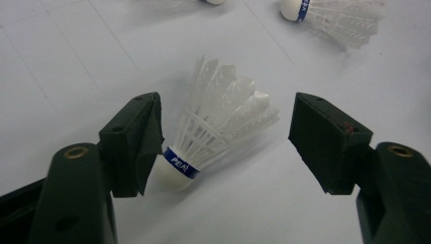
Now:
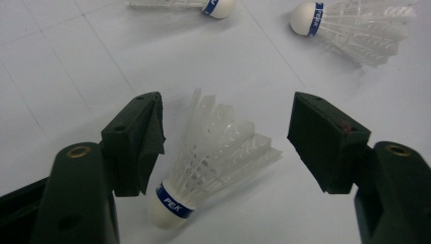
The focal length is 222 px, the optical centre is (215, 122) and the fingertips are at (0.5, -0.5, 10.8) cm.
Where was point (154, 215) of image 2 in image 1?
[161, 175]
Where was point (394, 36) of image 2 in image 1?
[374, 16]
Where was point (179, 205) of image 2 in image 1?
[186, 164]
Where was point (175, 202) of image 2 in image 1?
[182, 161]
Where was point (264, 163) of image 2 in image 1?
[264, 121]
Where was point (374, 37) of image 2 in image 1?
[356, 18]
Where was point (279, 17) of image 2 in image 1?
[270, 4]
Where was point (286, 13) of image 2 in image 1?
[276, 1]
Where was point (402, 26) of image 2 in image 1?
[380, 7]
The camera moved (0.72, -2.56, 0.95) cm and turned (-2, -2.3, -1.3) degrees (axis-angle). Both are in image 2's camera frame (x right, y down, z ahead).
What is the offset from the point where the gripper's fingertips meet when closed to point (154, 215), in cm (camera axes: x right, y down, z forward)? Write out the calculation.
Same point in image 1: (161, 175)
Lens distortion: small
Without the rotation = (161, 175) rotated by (2, 2.3, 1.3) degrees = (170, 165)
Parallax in y = 165 - 215 = -50 px
Pixels from centre = 165 - 122 = 43 px
Depth = (focal length · move down - pixels from centre · move ahead) / parallax = (222 · (-2.56) - 43 · 0.95) / (-50) = (-568.32 - 40.85) / (-50) = -609.17 / (-50) = 12.2 cm
Right of the camera = (x - centre x) · depth / focal length = (154 - 215) · 12.2 / 222 = -3.4 cm
Down from the camera = (y - centre y) · depth / focal length = (215 - 122) · 12.2 / 222 = 5.1 cm
Offset = (right, down, depth) - fingertips = (-3.4, 5.1, 12.2) - (0.5, -0.5, 10.8) = (-3.9, 5.6, 1.4) cm
Between the fingers? no
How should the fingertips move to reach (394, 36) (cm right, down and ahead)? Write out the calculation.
Same point in image 1: (374, 16)
Lens distortion: small
Without the rotation = (374, 16) rotated by (2, 2.3, 1.3) degrees = (393, 7)
Parallax in y = 7 - 36 = -29 px
Pixels from centre = 7 - 122 = -115 px
Depth = (focal length · move down - pixels from centre · move ahead) / parallax = (222 · (-2.56) - (-115) · 0.95) / (-29) = (-568.32 - (-109.25)) / (-29) = -459.07 / (-29) = 15.8 cm
Right of the camera ≈ 12.9 cm
Down from the camera ≈ -6.2 cm
Offset = (right, down, depth) - fingertips = (12.9, -6.2, 15.8) - (0.5, -0.5, 10.8) = (12.4, -5.7, 5.0) cm
Between the fingers? no
